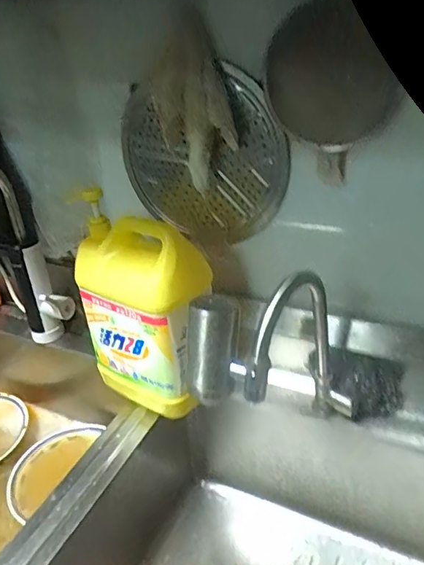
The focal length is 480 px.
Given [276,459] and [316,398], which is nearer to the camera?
[316,398]

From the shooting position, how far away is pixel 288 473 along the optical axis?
2.602ft

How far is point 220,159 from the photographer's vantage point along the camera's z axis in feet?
2.23

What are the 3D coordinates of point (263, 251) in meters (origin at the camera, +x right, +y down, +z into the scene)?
(0.077, -0.046, 0.727)

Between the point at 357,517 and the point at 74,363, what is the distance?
2.550 feet

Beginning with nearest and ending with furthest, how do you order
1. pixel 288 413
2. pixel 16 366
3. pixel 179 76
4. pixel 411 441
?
pixel 179 76, pixel 411 441, pixel 288 413, pixel 16 366

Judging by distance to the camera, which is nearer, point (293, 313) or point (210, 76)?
point (210, 76)

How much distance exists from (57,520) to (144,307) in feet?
0.94

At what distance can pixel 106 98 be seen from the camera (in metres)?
0.79

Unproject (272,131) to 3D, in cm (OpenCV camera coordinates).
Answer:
(8.0, -19.9, 63.4)

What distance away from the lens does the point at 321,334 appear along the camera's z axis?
24.78 inches

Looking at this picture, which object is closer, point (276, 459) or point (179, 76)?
point (179, 76)

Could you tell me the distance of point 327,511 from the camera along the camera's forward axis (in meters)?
0.79

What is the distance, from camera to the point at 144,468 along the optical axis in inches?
32.67

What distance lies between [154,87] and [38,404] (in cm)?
80.5

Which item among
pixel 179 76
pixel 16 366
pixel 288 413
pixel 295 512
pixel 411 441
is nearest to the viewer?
pixel 179 76

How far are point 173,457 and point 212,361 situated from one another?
404 mm

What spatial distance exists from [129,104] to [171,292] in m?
0.27

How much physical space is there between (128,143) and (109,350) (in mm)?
315

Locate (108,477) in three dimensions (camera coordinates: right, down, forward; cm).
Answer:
(-14.0, 26.4, 64.8)

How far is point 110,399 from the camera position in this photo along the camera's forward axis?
1.17 m

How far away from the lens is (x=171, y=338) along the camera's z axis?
25.23 inches

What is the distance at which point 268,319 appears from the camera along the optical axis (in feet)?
1.62
